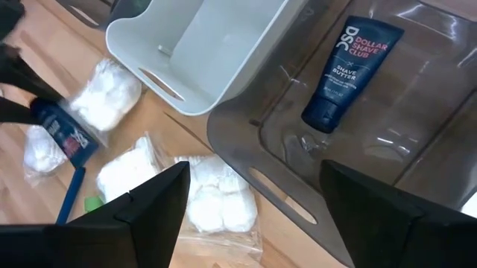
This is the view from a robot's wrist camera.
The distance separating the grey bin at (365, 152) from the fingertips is 0.133 m.
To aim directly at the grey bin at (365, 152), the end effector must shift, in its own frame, down.
